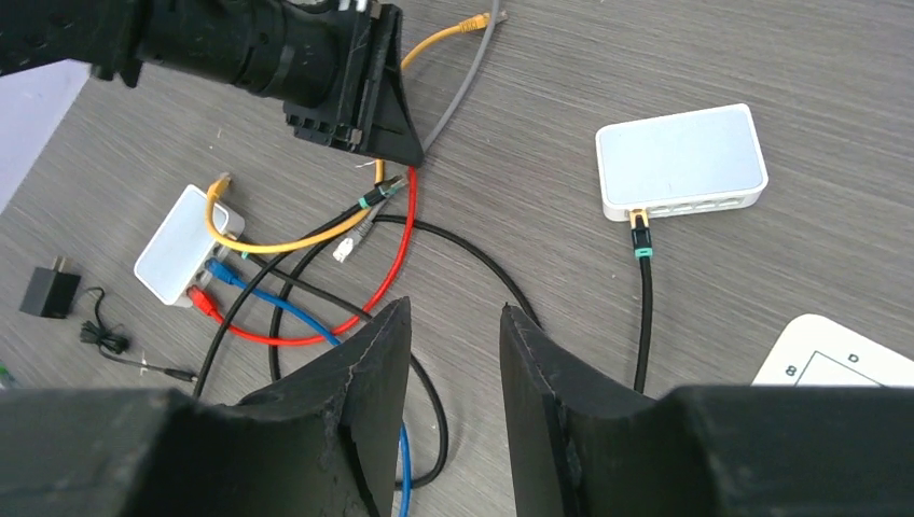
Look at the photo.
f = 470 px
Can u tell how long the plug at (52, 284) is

0.066 meters.

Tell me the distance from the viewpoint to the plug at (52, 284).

0.476 meters.

